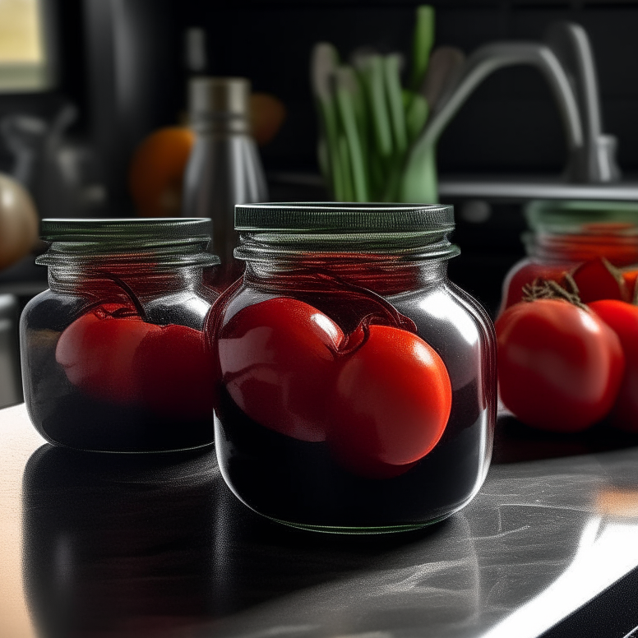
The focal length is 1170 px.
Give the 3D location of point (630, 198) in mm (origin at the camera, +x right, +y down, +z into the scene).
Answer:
(500, -193, 1874)

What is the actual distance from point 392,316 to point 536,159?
1.91m

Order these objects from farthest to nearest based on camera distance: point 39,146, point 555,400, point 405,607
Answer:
point 39,146 > point 555,400 > point 405,607

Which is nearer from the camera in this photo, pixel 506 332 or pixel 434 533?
pixel 434 533

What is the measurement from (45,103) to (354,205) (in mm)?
1694

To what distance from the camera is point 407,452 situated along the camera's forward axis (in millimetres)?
580

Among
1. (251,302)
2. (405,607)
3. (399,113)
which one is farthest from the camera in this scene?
(399,113)

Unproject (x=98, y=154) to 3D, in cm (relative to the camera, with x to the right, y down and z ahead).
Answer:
(-44, -33, 236)

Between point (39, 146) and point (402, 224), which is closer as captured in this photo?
point (402, 224)

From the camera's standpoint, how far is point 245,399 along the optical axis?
60cm

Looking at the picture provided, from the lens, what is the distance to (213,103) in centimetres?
144

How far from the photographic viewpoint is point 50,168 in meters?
2.26

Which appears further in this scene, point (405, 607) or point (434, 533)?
point (434, 533)

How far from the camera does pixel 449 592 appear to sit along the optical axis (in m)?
0.54

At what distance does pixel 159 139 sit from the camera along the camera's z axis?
2.18 metres

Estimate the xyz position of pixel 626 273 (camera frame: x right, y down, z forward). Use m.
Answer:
(0.24, -0.04, 0.91)

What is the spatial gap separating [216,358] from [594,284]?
1.30 ft

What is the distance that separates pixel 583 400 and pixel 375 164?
3.60 ft

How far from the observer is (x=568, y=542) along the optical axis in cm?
62

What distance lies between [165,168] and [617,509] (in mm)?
1604

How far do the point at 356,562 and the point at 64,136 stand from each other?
73.4 inches

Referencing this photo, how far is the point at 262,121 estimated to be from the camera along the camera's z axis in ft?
8.18

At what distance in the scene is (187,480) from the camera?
71cm
